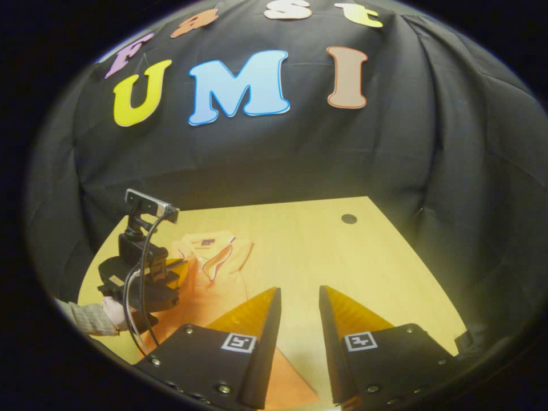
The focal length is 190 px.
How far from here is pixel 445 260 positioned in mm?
438

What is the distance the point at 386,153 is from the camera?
564mm

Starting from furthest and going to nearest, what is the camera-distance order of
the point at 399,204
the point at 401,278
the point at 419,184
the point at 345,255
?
the point at 399,204
the point at 419,184
the point at 345,255
the point at 401,278

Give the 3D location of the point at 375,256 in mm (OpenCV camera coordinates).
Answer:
(259, 151, 404)

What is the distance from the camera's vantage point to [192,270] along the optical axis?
40.0 cm

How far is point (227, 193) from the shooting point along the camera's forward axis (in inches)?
27.01

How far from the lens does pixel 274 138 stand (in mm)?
583

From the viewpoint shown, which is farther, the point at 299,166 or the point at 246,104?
the point at 299,166

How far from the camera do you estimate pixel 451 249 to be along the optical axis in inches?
16.47

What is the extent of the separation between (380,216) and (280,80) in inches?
24.96

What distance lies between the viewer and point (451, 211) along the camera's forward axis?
0.43 m

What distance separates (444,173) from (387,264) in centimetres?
47.3

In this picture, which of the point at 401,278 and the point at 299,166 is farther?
the point at 299,166

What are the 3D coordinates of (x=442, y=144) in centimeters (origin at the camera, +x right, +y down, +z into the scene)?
(61.4, -27.3, 42.8)

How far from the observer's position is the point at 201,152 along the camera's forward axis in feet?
1.98

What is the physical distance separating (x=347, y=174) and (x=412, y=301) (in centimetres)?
54.1

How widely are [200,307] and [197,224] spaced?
1.191ft

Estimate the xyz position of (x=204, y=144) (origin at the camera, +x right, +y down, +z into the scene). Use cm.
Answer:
(-25.3, -24.5, 58.8)

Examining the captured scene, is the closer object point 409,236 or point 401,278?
point 401,278

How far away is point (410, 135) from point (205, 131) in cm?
74.4

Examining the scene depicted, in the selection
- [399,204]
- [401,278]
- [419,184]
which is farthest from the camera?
[399,204]

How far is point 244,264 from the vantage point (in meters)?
0.43

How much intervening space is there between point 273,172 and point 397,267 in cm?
52.6
